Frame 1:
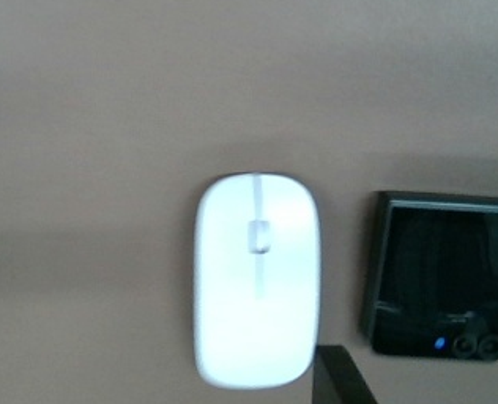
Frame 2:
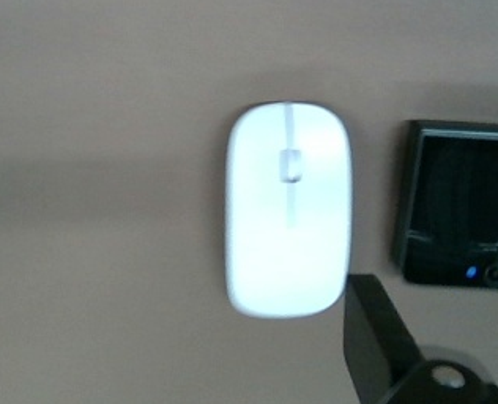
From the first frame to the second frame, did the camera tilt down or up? down
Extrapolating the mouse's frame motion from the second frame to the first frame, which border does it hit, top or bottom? bottom
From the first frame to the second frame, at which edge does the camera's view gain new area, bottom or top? bottom
